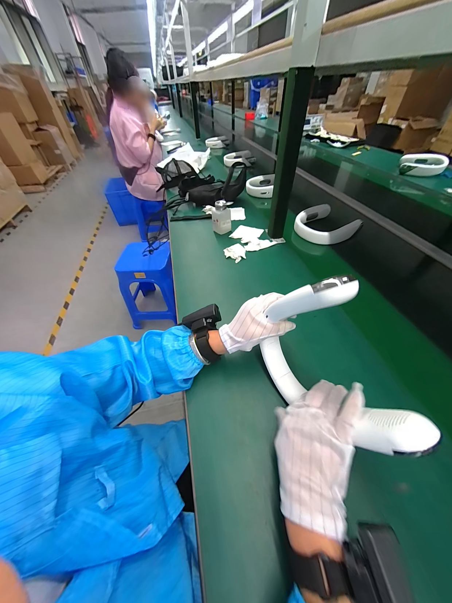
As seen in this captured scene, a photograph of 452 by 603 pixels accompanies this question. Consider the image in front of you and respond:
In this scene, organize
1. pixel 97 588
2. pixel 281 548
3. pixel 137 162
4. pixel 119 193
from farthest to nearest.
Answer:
1. pixel 119 193
2. pixel 137 162
3. pixel 281 548
4. pixel 97 588

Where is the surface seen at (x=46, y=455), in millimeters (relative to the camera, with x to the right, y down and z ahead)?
(-157, 136, 179)

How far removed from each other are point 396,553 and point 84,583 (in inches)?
9.87

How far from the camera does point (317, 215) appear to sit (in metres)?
0.789

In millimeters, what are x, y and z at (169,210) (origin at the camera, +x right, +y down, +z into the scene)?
(-252, -403, 906)

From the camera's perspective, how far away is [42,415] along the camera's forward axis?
0.193 metres

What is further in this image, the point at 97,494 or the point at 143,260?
the point at 143,260

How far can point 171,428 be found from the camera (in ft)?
1.635

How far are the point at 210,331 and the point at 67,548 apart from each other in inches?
10.55

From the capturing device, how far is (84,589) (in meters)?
0.156

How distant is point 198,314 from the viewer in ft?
1.237

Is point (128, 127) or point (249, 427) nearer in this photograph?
point (249, 427)

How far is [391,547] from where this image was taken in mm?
171

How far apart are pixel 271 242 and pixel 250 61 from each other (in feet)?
2.061

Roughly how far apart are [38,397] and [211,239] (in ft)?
1.987

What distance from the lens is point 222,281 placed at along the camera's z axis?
61.0 centimetres

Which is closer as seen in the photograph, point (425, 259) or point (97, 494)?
point (97, 494)

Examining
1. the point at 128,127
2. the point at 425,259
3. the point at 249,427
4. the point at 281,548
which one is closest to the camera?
the point at 281,548

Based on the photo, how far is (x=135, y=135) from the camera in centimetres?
148.8

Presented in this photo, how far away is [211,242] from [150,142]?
4.963 ft

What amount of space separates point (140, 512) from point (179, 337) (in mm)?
224

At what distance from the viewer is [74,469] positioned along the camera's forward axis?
20.5 cm

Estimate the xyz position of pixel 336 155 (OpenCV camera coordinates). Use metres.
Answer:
(0.900, -1.184, 1.655)
